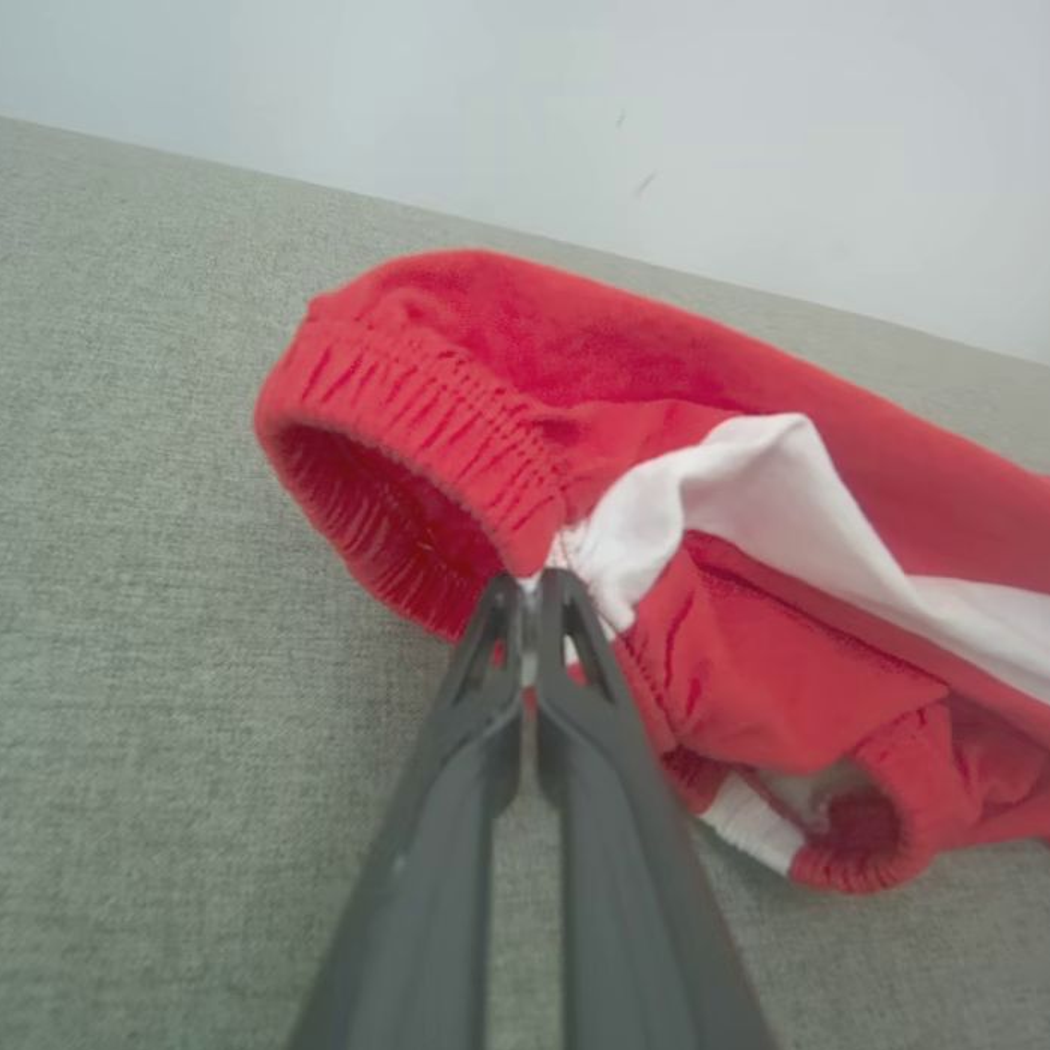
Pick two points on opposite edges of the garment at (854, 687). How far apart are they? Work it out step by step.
Physical size ≈ 9.2 cm
Edges: (782, 872), (953, 437)
Size in pixels = √((953 - 782)² + (872 - 437)²) = 467 px
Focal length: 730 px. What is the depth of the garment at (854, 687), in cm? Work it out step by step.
Depth = focal length × physical size / size in pixels = 730 × 9.2 / 467 = 14.4 cm
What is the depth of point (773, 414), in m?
0.136
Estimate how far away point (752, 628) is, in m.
0.142
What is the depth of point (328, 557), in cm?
17.2
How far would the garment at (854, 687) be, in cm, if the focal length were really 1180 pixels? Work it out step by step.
Depth = focal length × physical size / size in pixels = 1180 × 9.2 / 467 = 23.2 cm
